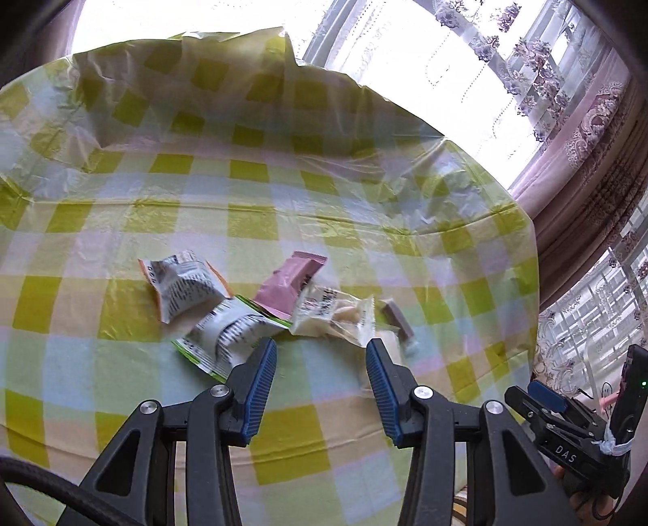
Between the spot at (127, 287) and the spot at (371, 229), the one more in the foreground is the spot at (127, 287).
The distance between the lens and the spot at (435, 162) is 0.430 meters.
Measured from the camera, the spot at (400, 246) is 0.355 meters away.
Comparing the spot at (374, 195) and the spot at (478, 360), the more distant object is the spot at (374, 195).
